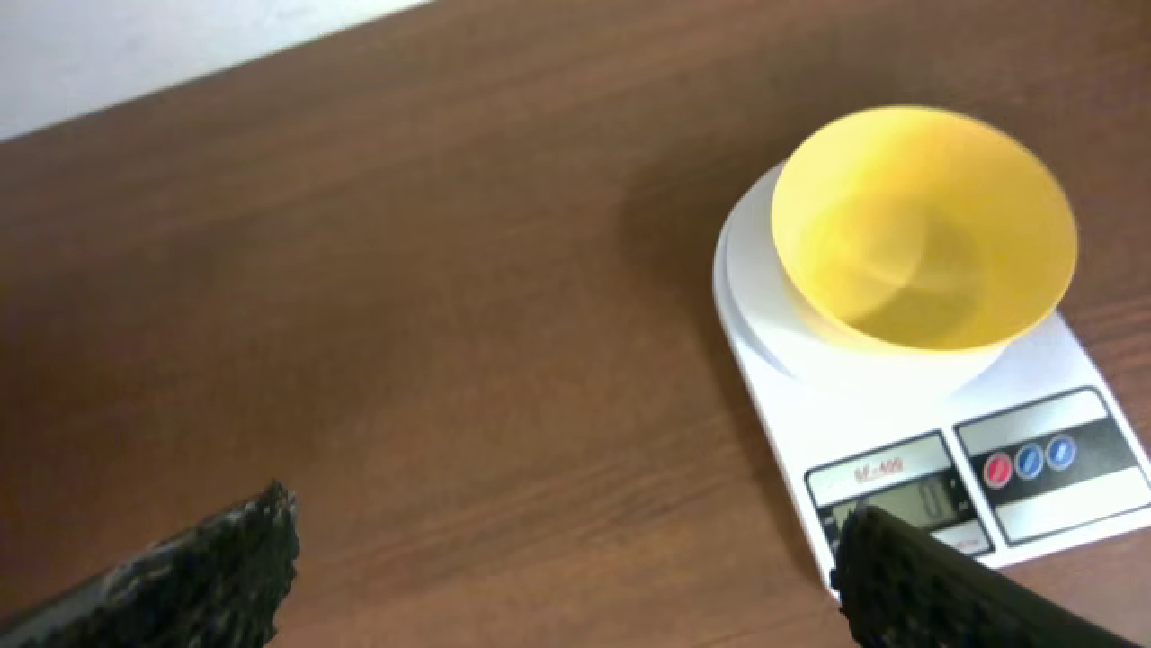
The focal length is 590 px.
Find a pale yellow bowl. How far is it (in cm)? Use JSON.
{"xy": [925, 222], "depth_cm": 28.7}
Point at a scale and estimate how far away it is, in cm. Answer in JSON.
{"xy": [981, 440], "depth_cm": 26.7}
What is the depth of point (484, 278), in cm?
36.3
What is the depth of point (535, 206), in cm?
37.7
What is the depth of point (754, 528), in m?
0.288
